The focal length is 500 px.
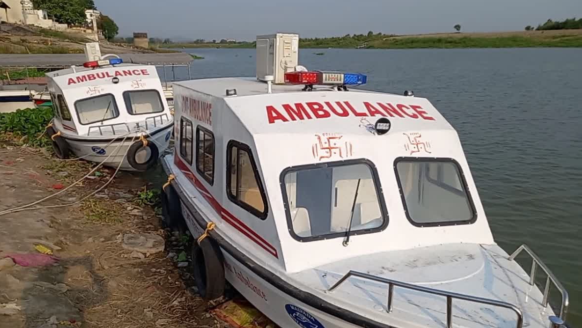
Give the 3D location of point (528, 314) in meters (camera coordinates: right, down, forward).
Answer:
(1.80, 1.13, 3.76)

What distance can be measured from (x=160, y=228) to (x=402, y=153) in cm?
511

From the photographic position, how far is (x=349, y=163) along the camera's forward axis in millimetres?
4765

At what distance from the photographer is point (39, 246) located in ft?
23.4

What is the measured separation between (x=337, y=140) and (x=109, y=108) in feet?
28.6

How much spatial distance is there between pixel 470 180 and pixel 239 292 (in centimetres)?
282

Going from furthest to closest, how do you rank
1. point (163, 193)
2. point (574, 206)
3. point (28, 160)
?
point (28, 160) > point (574, 206) > point (163, 193)

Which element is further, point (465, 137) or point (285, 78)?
point (465, 137)

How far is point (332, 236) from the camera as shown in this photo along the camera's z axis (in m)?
4.59

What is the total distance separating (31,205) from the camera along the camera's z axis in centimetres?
891

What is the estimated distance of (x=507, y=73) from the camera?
3423 centimetres

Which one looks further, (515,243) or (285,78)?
(515,243)

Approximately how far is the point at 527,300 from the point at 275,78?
13.8 feet

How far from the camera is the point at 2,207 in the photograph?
341 inches

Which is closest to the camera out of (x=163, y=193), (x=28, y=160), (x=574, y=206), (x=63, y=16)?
(x=163, y=193)

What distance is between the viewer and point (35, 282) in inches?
236

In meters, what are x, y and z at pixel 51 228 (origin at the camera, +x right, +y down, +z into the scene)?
(-3.89, 1.04, 8.05)

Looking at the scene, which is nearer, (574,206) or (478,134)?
(574,206)

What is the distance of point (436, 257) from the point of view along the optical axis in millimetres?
4529

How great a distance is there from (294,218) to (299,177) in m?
0.40

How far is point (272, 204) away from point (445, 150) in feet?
6.41

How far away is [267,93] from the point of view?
5.65 m

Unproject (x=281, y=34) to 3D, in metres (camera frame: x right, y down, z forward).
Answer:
(-0.13, -1.74, 6.67)
